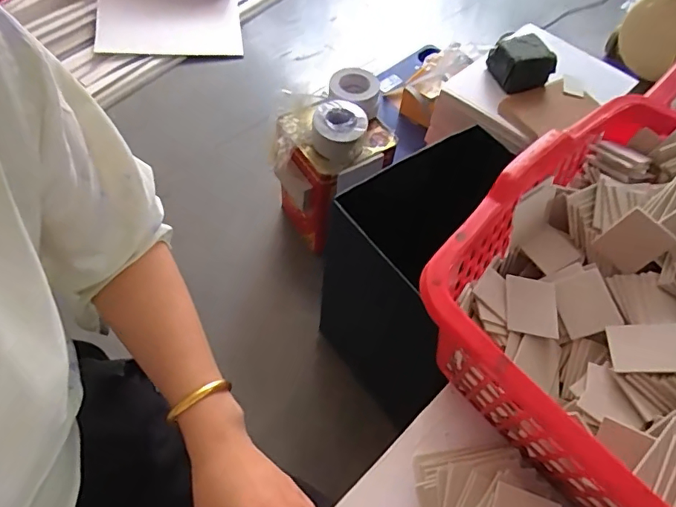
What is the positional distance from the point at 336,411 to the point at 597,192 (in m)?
0.967

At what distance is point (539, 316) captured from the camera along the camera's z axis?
440mm

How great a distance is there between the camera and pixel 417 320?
1156mm

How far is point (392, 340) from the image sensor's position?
1.208 metres

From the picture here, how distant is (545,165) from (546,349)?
0.172 meters

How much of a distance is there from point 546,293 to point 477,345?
14.0 cm

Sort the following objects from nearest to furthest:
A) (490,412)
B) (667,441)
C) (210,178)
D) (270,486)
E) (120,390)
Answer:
(667,441), (270,486), (490,412), (120,390), (210,178)

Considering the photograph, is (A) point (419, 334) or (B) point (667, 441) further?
(A) point (419, 334)

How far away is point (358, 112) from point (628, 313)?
0.889 meters

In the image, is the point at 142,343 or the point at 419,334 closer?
the point at 142,343

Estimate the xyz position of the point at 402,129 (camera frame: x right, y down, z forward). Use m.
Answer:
(0.205, -0.392, 1.560)

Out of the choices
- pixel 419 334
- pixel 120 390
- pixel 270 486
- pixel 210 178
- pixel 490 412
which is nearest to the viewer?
pixel 270 486

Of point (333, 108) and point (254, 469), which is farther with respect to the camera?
point (333, 108)

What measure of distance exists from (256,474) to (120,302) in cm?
18.7

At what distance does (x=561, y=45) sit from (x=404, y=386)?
1035 millimetres

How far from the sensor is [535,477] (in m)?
0.429

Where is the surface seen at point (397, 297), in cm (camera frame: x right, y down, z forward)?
(14.2, 10.6, 117.8)

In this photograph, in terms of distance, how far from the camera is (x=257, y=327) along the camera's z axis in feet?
4.646

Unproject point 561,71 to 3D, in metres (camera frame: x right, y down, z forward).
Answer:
(0.620, -0.503, 1.365)

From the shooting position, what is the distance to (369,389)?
1.243 m

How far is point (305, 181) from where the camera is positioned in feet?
4.143

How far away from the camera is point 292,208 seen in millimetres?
1475

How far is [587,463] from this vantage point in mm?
318
